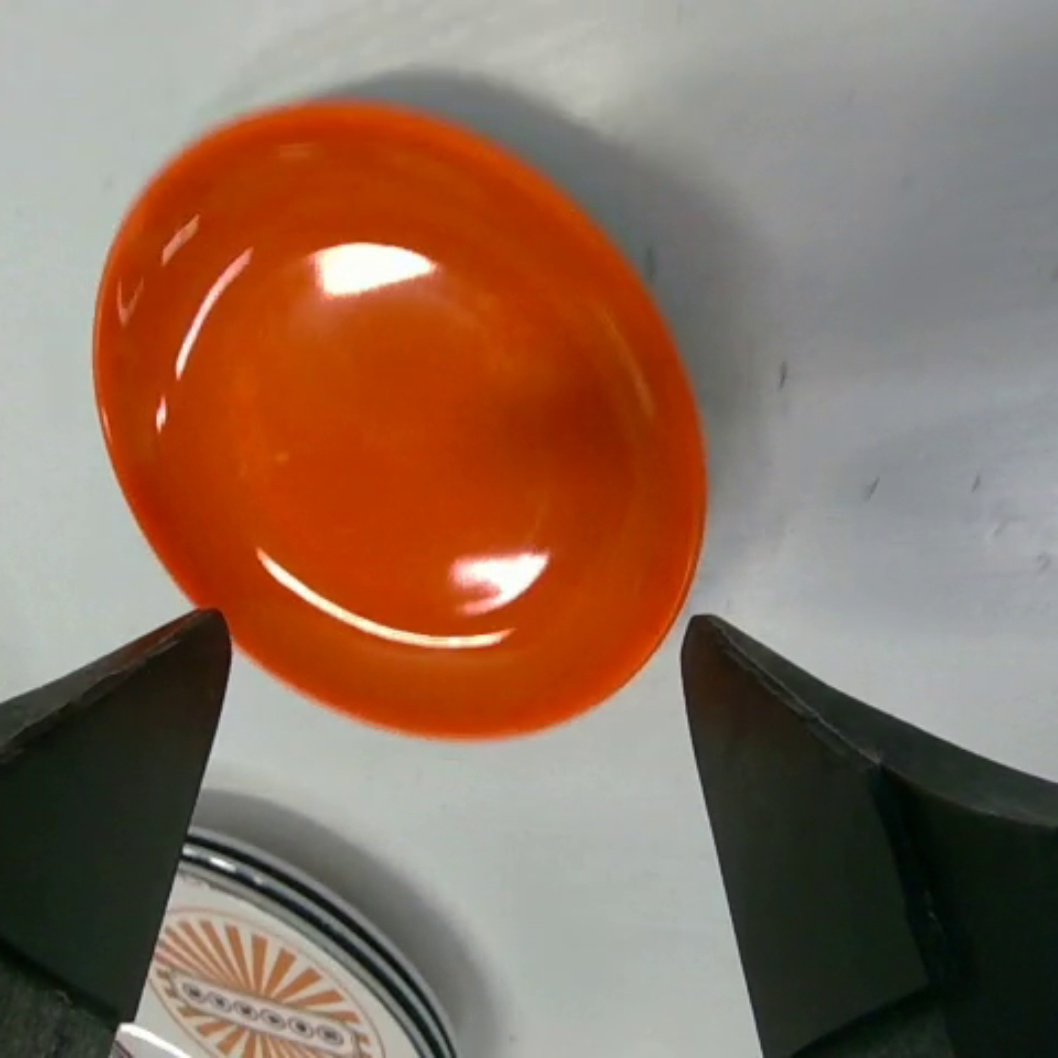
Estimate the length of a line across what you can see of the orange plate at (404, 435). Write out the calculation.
True span ≈ 14.7 cm
Edge pixels: (158, 176), (642, 661)
Span in pixels = √((642 - 158)² + (661 - 176)²) = 685 px
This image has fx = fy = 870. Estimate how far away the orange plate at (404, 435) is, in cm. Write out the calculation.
Depth = focal length × true span / span in pixels = 870 × 14.7 / 685 = 18.7 cm
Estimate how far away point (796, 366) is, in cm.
17.4
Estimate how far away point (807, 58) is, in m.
0.150
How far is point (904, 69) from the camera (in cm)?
14.6
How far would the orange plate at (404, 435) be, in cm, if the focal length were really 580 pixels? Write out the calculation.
Depth = focal length × true span / span in pixels = 580 × 14.7 / 685 = 12.4 cm
